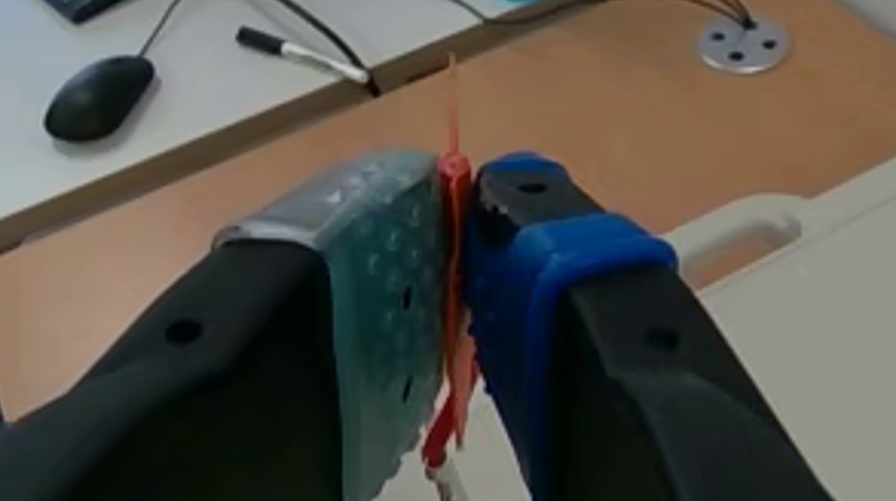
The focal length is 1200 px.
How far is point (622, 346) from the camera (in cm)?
9.2
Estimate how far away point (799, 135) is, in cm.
87.2
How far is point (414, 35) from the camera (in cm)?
98.5
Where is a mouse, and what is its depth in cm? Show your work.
Location: (90, 108)
Edge pixels: (60, 138), (140, 58)
Span in the image = √((140 − 60)² + (138 − 58)²) = 113 px
Real span ≈ 9.1 cm
Distance from the camera = focal length × real span ÷ span in the image = 1200 × 9.1 ÷ 113 = 96.6 cm
